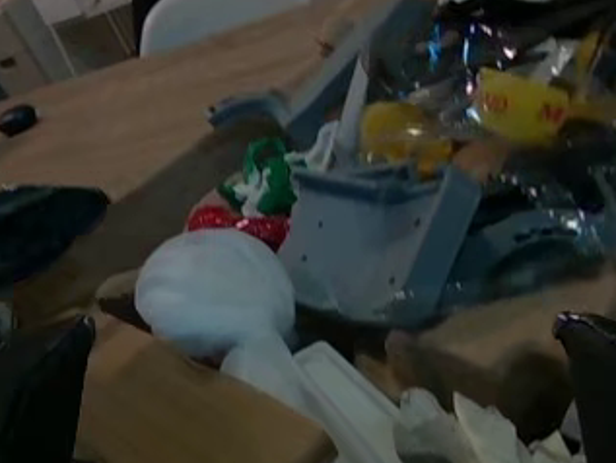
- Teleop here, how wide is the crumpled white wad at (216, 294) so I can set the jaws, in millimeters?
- 44 mm.
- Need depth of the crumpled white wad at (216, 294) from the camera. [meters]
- 0.206 m.
